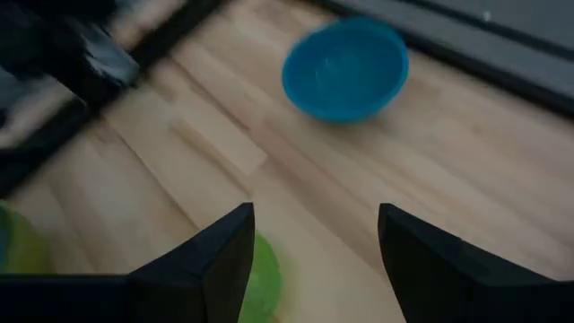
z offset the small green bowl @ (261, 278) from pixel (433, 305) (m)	0.260
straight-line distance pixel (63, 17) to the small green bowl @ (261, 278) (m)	0.452
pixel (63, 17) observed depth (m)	0.409
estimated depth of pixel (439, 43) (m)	0.403
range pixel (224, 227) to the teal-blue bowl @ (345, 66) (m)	0.364
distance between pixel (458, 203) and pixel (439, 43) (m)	0.228
